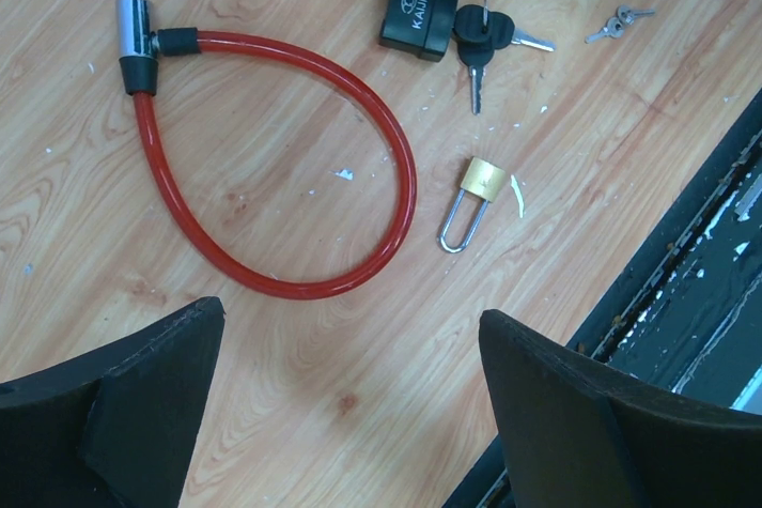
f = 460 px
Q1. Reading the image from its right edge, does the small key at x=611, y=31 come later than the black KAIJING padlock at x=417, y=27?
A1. no

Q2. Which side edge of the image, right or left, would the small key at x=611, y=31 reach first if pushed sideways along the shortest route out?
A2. right

